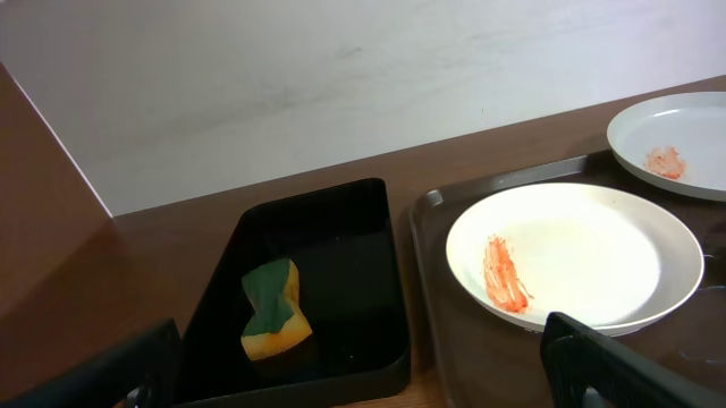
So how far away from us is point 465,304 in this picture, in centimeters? Approx. 30.6 centimeters
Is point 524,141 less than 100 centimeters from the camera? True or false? True
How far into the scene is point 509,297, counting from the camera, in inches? Approx. 11.8 inches
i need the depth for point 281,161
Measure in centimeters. Approx. 63.6 centimeters
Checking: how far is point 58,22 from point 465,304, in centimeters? Approx. 67.1 centimeters
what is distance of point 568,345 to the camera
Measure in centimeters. Approx. 8.4 centimeters
